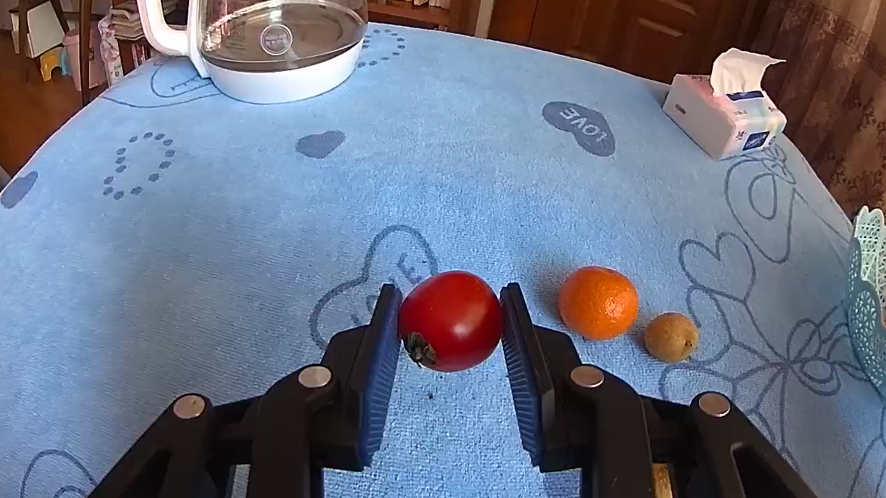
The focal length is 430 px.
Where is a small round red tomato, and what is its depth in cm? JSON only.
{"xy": [448, 322], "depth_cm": 10.4}
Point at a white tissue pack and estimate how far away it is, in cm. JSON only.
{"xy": [724, 110], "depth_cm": 33.3}
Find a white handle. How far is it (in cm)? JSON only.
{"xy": [169, 38], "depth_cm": 28.5}
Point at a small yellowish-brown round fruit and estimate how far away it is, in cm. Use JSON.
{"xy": [671, 337], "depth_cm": 17.8}
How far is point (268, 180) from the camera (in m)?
0.24
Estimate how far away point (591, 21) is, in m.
1.16
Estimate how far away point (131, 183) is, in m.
0.21
